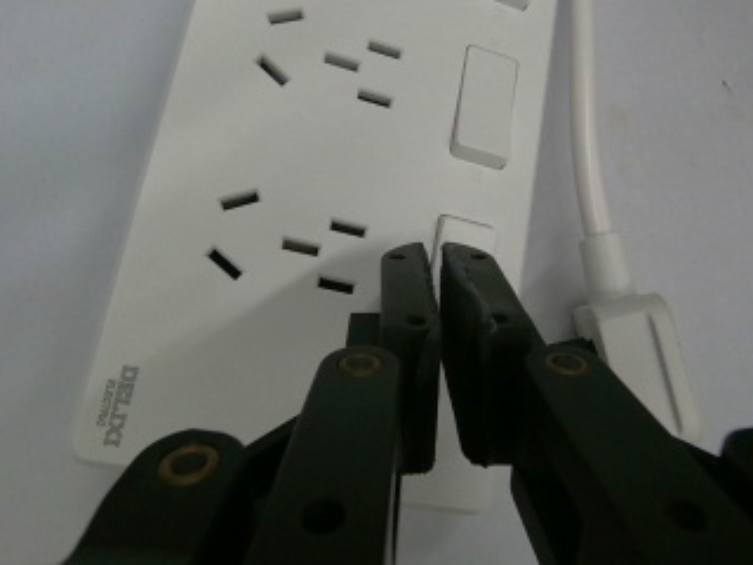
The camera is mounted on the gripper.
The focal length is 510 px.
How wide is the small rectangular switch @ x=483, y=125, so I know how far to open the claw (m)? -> 0.013
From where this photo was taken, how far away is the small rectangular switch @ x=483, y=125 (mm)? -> 121
